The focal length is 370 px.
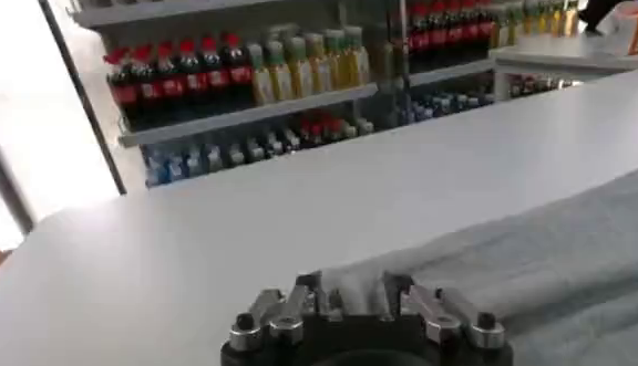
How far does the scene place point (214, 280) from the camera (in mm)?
305

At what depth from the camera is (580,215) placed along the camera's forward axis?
29.4 cm

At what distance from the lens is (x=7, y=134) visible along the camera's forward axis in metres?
1.639

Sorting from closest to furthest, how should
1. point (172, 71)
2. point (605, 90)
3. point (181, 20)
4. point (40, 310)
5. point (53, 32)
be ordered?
point (40, 310), point (605, 90), point (53, 32), point (172, 71), point (181, 20)

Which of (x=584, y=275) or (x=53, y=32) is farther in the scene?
(x=53, y=32)

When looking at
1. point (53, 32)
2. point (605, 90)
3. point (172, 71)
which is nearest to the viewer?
point (605, 90)

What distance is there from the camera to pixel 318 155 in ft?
1.773

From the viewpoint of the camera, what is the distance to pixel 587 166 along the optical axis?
38.4 centimetres

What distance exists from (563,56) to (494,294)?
104.0 cm

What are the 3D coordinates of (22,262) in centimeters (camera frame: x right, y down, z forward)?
(-30.3, 8.2, 38.1)

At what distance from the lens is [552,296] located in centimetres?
22.4

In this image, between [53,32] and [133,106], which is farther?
[133,106]

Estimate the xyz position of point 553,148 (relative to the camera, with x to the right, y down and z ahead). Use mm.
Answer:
(290, -42, 440)

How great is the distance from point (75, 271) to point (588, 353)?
41.0 cm

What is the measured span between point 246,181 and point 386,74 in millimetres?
932

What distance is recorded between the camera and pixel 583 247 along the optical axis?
0.260m

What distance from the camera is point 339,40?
127.5 cm

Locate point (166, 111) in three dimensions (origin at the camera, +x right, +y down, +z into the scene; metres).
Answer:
(-0.493, -0.233, 1.207)

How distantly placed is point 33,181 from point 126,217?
5.542 feet

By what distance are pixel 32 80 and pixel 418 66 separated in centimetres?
160.0

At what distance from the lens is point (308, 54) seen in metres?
1.290

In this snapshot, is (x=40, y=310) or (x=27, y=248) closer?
(x=40, y=310)

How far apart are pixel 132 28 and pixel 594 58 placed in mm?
1481
